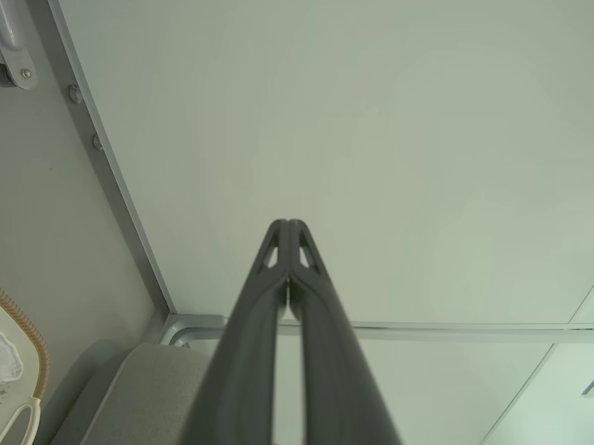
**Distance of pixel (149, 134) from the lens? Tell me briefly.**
Maybe 58.8 centimeters.

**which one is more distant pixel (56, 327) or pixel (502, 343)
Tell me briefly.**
Farther: pixel (502, 343)

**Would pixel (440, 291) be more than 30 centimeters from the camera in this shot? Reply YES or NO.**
YES

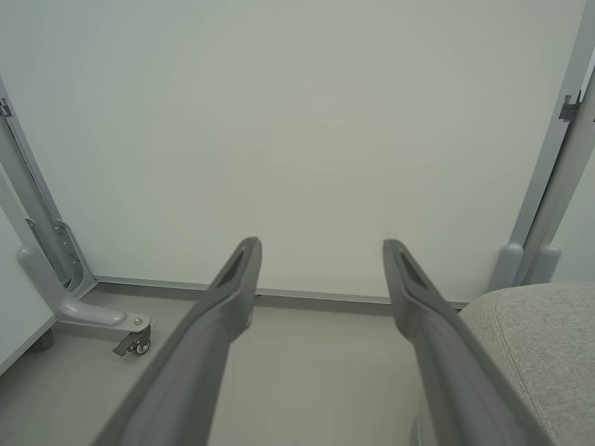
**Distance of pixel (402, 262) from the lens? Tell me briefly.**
Maybe 9.4 centimeters.

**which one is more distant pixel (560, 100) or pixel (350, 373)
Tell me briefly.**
Farther: pixel (350, 373)

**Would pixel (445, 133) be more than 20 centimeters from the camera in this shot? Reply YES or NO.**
YES

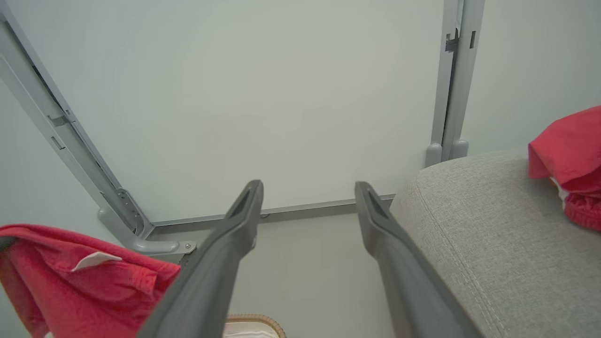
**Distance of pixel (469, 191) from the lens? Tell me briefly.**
Maybe 29.3 centimeters.

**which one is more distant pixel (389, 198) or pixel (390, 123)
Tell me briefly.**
Farther: pixel (389, 198)

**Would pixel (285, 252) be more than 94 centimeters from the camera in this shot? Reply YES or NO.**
NO

